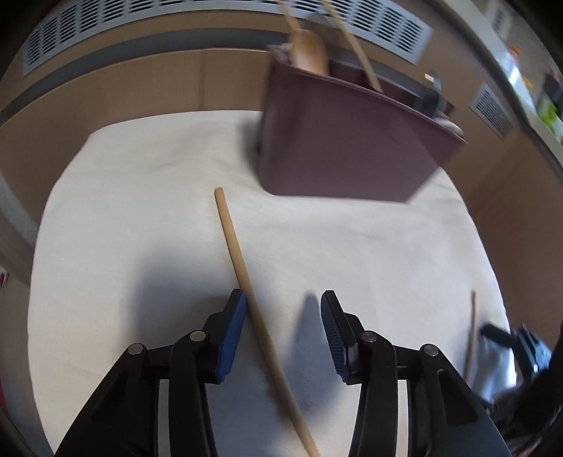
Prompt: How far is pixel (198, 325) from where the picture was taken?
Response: 11.4 cm

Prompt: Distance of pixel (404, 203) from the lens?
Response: 20.8 cm

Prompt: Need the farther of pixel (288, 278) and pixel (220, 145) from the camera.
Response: pixel (220, 145)

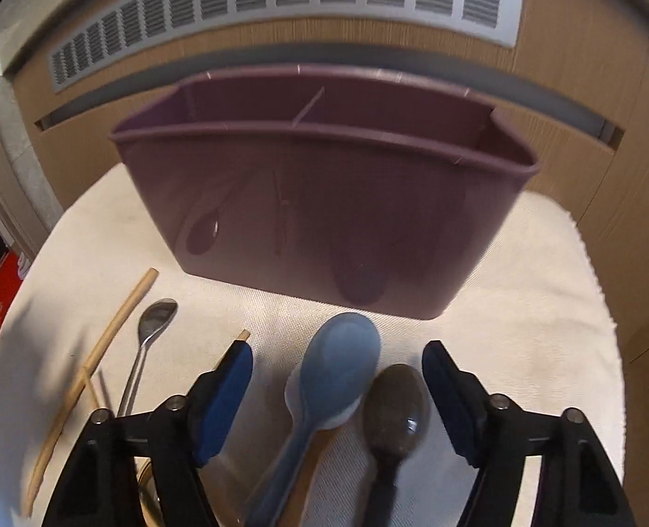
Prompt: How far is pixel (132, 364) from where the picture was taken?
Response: 14.0 cm

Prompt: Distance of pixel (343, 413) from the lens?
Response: 10.6 cm

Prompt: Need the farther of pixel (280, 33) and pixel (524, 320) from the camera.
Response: pixel (280, 33)

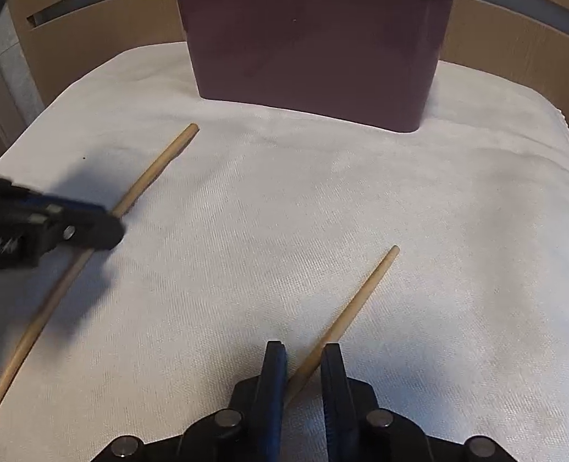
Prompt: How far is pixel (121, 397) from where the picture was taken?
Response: 11.7 cm

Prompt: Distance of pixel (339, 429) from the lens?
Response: 7.2 cm

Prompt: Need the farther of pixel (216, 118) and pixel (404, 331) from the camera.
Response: pixel (216, 118)

